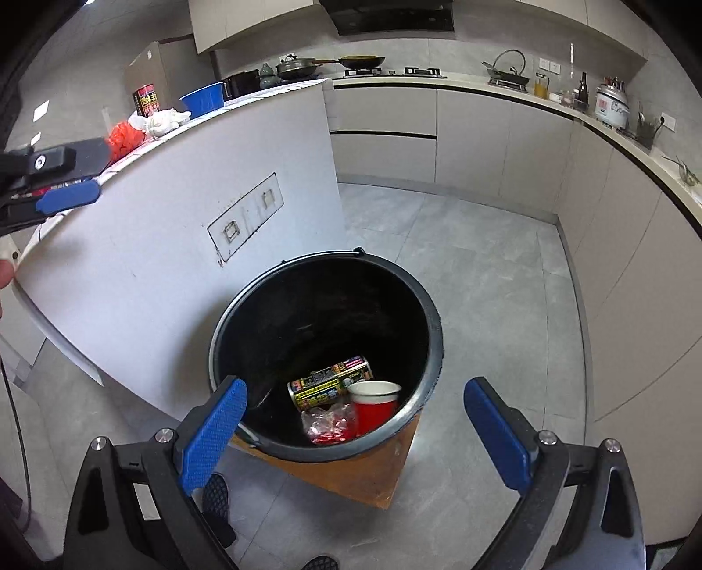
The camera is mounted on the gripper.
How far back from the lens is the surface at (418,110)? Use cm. Roughly 127.5 cm.
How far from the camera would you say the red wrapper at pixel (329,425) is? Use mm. Roughly 380 mm.
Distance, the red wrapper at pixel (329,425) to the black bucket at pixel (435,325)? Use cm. Roughly 24.1 cm.
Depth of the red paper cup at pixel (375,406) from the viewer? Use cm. Roughly 35.5 cm.
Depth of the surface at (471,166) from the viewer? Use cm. Roughly 141.9 cm.
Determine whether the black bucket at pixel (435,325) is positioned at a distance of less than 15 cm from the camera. No.
